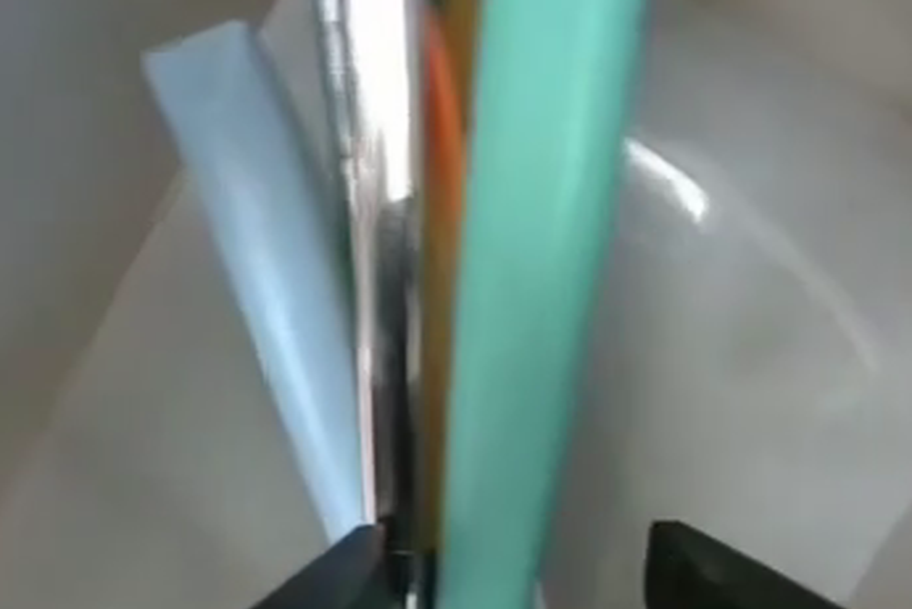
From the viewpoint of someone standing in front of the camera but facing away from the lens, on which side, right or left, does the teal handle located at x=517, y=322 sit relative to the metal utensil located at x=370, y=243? right
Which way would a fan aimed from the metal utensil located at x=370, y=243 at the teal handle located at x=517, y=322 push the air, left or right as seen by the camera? right
